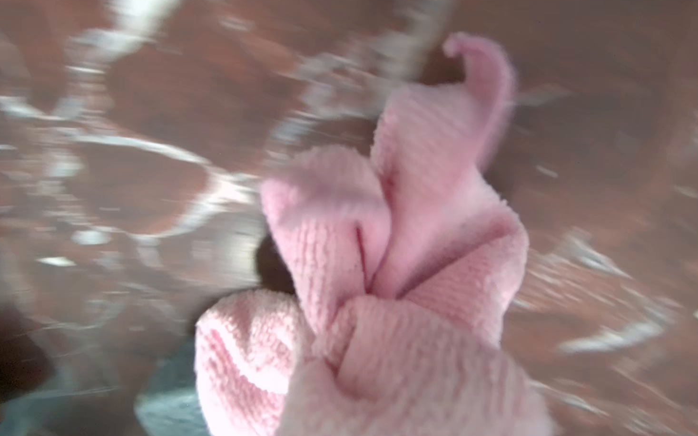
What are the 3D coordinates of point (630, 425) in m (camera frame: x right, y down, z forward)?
(0.116, 0.079, 0.143)

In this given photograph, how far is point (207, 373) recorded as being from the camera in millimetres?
107

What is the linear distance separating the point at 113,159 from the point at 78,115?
1.9 cm

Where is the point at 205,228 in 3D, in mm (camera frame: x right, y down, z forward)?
(-60, 4, 132)

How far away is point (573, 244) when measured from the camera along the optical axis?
0.375 feet

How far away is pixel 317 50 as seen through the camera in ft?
0.324

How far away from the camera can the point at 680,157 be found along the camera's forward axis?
0.099 meters

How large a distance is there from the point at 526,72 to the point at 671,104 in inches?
1.63

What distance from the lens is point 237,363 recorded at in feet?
0.345

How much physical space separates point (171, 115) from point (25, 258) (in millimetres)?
113

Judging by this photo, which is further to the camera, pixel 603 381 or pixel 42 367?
pixel 42 367

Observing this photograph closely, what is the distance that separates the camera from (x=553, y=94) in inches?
3.78

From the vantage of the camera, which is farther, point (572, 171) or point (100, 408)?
point (100, 408)

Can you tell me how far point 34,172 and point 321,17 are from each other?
13.8cm

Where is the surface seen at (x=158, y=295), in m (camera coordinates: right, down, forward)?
(-0.089, 0.033, 0.150)

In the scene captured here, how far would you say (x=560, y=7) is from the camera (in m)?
0.087

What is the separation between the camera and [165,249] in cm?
13.9

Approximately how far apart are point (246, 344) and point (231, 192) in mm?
52

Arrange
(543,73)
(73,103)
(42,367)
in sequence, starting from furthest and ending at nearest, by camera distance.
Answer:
1. (42,367)
2. (73,103)
3. (543,73)

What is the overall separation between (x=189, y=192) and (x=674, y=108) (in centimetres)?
16.3

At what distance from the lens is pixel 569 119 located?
0.098m

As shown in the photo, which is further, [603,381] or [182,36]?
[603,381]

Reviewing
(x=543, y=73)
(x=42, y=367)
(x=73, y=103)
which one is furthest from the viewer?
(x=42, y=367)
